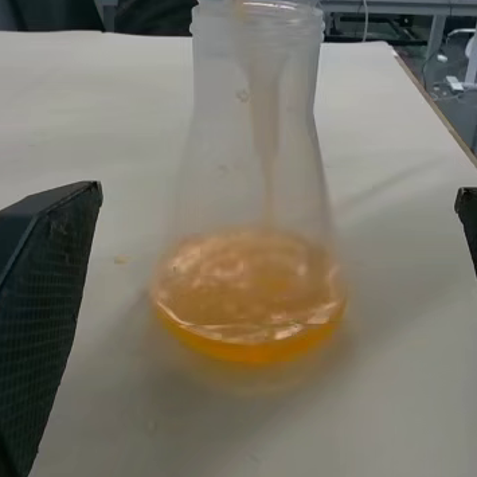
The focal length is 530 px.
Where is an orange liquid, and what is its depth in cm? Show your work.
Location: (250, 316)
Edge pixels: (157, 311), (339, 284)
Apparent span = sqrt((339 - 157)^2 + (311 - 284)^2) = 184 px
True span: about 8.1 cm
Depth = focal length * true span / apparent span = 530 * 8.1 / 184 = 23.3 cm
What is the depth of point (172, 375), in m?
0.203
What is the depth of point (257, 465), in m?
0.171
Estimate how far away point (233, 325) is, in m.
0.212
